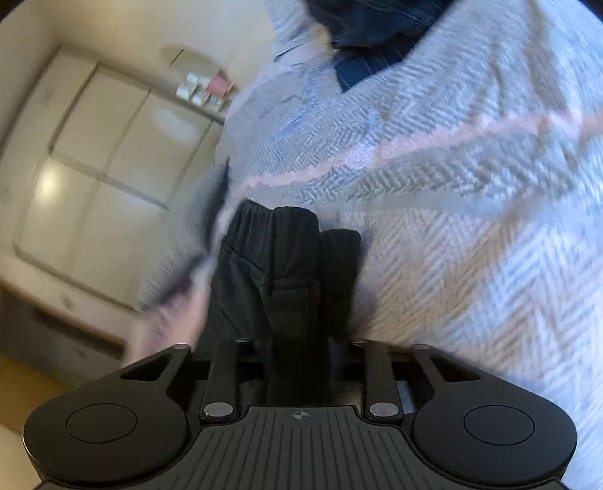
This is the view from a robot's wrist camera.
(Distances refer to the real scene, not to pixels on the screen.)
Find the distance between the spot at (177, 189) and the spot at (142, 336). Reply in plain English.
The spot at (177, 189) and the spot at (142, 336) sit about 1.73 meters from each other.

How far from the camera would you say the spot at (236, 362) is? Reply in plain English.
The spot at (236, 362) is at a depth of 0.08 meters.

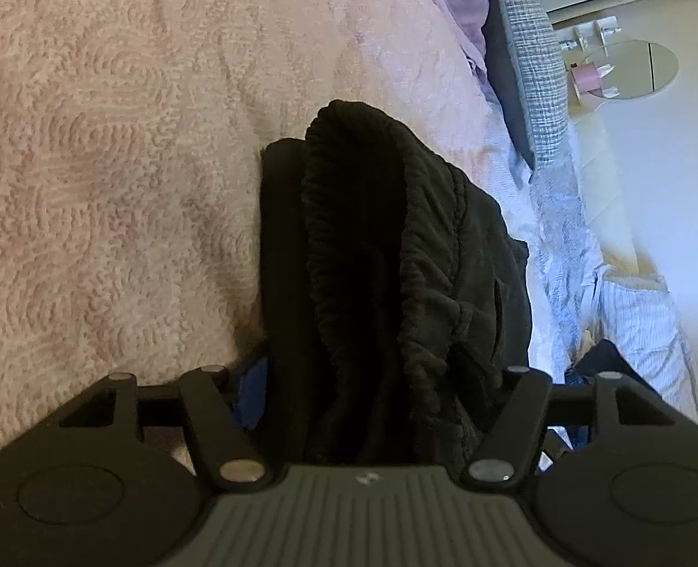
Find the distance between the spot at (588, 51) and the spot at (31, 167). Reply in plain English.
The spot at (588, 51) and the spot at (31, 167) sit about 2.35 meters from each other.

How far from the camera would you say the spot at (146, 65) is? Reply in plain English.
The spot at (146, 65) is at a depth of 0.11 meters.

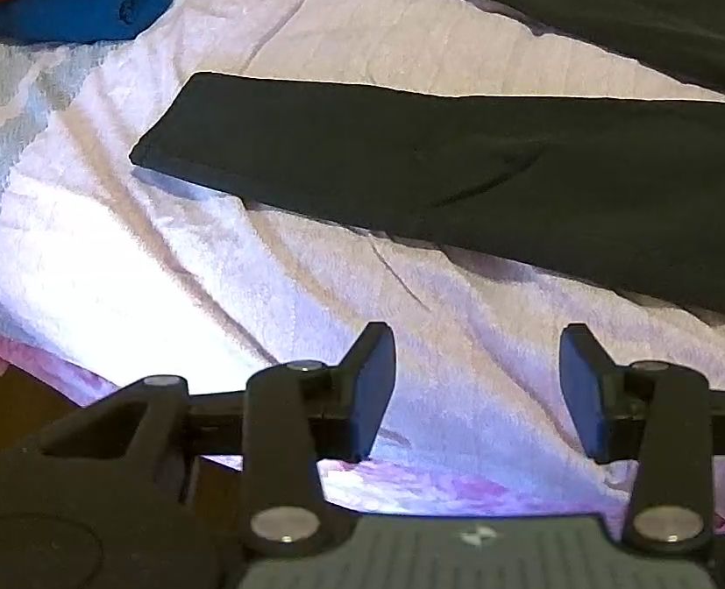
Find the distance between the spot at (65, 232) and the spot at (569, 267). Reply in plain English.
The spot at (65, 232) and the spot at (569, 267) sit about 0.45 meters from each other.

How far from the camera would you say the spot at (569, 267) is? Reply in plain English.
The spot at (569, 267) is at a depth of 0.50 meters.

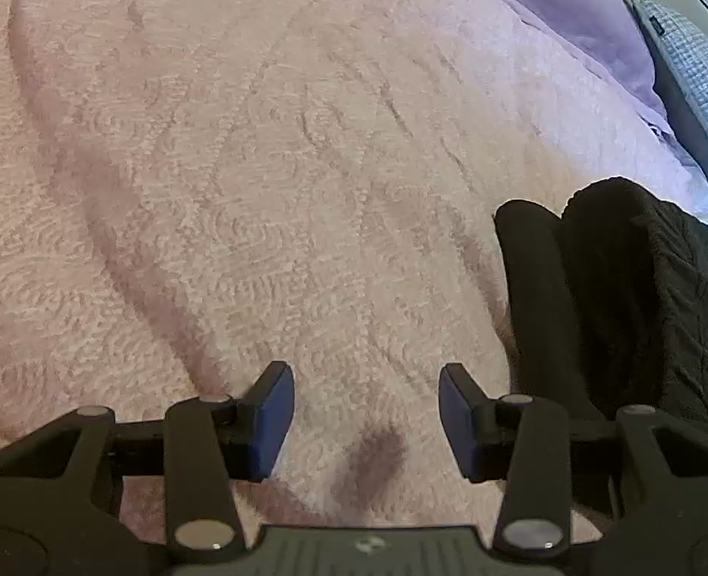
Find the distance between the spot at (103, 192) and the spot at (91, 535). Reply in plain English.
The spot at (103, 192) and the spot at (91, 535) sit about 0.15 meters from each other.

How far from the camera would you say the spot at (103, 192) is? Reply in plain English.
The spot at (103, 192) is at a depth of 0.18 meters.

